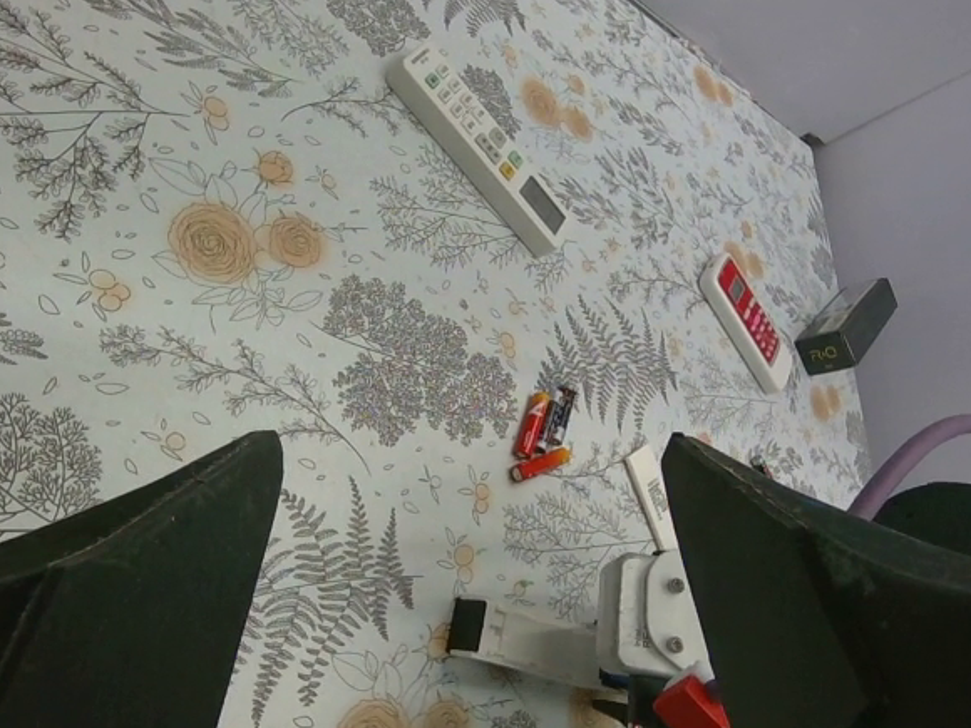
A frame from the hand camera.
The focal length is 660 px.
How far past the fingertips, in the pointing direction, is the remote at x=422, y=79? A rough figure will do.
0.30 m
pointing line of jaws within 0.04 m of the remote at x=422, y=79
Write 1 for yes and 0 for no.
0
